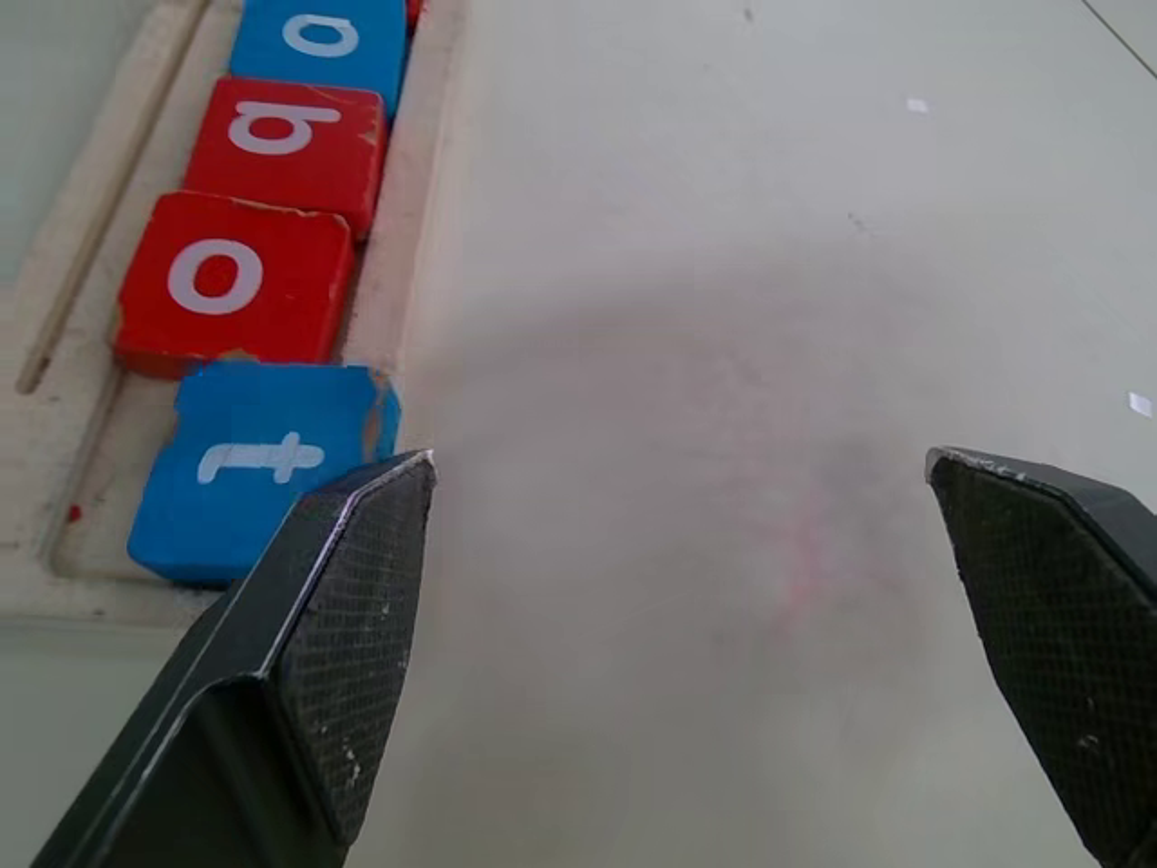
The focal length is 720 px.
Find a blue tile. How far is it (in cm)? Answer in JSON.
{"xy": [266, 433], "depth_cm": 10.1}
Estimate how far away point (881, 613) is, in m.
0.117
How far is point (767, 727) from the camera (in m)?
0.107
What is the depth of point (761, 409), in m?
0.134
